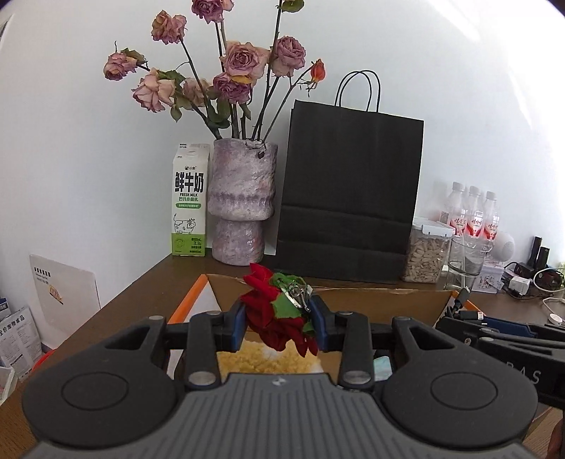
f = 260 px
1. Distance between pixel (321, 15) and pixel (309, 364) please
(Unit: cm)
Somewhere around 69.0 centimetres.
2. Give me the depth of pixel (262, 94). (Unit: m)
Somewhere near 0.480 metres.
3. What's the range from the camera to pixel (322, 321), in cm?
10.6 centimetres.
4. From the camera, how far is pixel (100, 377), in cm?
Approximately 5.0 centimetres.
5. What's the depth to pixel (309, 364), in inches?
Roughly 7.5 inches.
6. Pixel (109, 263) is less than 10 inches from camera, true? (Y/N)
N.
